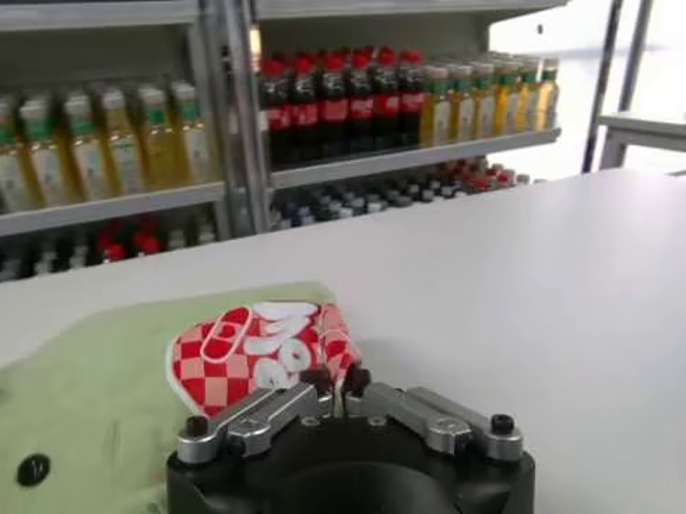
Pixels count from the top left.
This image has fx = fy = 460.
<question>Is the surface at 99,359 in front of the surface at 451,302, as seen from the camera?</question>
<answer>yes</answer>
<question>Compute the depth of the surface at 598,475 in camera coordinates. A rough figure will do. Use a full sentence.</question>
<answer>From the viewpoint of this photo, the surface at 598,475 is 25 cm away.</answer>
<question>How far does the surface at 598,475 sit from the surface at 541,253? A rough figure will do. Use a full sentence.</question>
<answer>The estimated distance from the surface at 598,475 to the surface at 541,253 is 27 cm.</answer>
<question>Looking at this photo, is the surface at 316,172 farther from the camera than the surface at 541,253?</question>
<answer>yes</answer>
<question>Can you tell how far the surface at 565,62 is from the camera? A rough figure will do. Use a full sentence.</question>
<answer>Along the camera's viewing axis, the surface at 565,62 is 209 cm out.</answer>
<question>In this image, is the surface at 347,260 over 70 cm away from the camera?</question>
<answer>no</answer>
